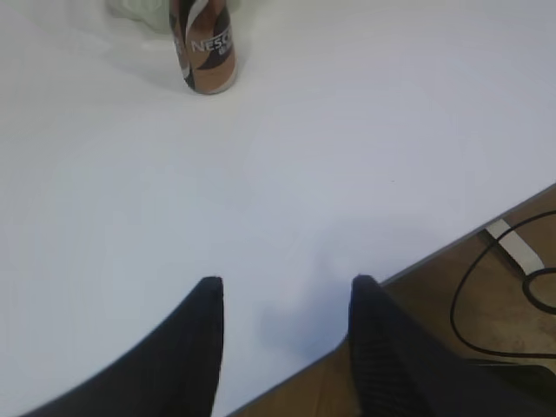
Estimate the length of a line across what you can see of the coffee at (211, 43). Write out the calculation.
True size ≈ 5.4 cm
Edges: (177, 49), (232, 40)
Apparent size = √((232 − 177)² + (49 − 40)²) = 56 px
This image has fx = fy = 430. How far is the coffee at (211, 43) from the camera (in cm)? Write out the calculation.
Depth = focal length × true size / apparent size = 430 × 5.4 / 56 = 41.5 cm
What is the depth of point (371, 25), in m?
0.510
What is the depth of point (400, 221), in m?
0.372
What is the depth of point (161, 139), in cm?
42.7
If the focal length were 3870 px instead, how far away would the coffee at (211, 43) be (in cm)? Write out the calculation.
Depth = focal length × true size / apparent size = 3870 × 5.4 / 56 = 373.2 cm
